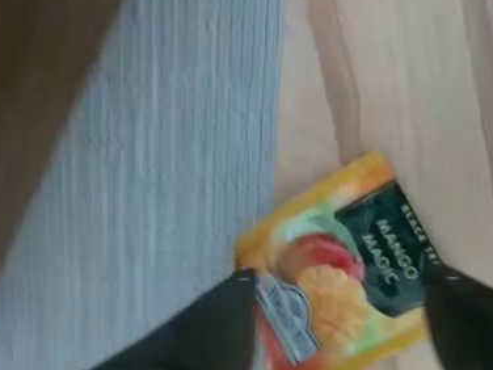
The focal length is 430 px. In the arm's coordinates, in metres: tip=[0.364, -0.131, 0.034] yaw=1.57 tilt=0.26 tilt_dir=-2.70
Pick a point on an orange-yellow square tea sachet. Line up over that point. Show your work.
Orange-yellow square tea sachet: pixel (337, 277)
Going straight down, the gripper lands at: (340, 254)
Offset right in the image ≈ 0.000 m
Offset up in the image ≈ -0.008 m
Image right, in the arm's axes = (cos(yaw), sin(yaw)) = (cos(1.57), sin(1.57)) = (0.001, 1.000)
Image up, in the arm's axes = (-sin(yaw), cos(yaw)) = (-1.000, 0.001)
Move = offset right × image right + offset up × image up = 0.000 × (0.001, 1.000) + (-0.008) × (-1.000, 0.001) = (0.008, 0.000) m
New position = tip + move = (0.364, -0.131) + (0.008, 0.000) = (0.372, -0.131) m
Distance to move = √(0.008² + 0.000²) = 0.008 m
Already lined up (within 0.02 m)? 0.008 < 0.02, so yes
